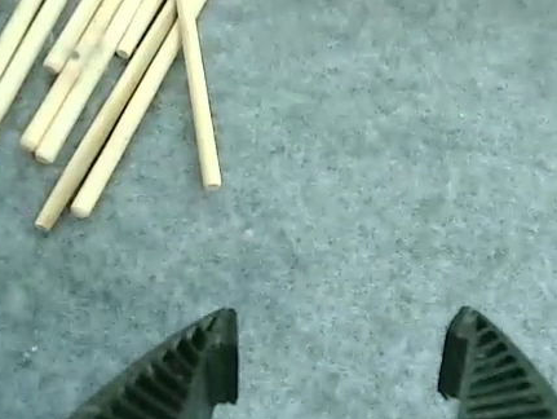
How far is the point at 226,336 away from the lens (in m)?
0.115

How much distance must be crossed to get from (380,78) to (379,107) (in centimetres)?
1.2

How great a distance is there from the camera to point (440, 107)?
0.211 metres

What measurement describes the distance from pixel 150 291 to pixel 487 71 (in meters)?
0.150

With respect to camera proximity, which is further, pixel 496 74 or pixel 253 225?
pixel 496 74

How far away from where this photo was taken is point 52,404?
0.496ft

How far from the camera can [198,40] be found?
194 millimetres

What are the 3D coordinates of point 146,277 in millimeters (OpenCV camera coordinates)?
(-38, 19, 167)

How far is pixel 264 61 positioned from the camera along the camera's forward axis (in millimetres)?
200

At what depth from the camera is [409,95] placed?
0.209 meters

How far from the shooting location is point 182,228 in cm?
17.4

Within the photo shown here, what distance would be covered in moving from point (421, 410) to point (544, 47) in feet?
0.501

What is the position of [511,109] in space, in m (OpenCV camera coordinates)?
(0.087, -0.038, 0.219)

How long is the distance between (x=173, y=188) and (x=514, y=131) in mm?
127

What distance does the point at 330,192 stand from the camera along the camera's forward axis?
190mm
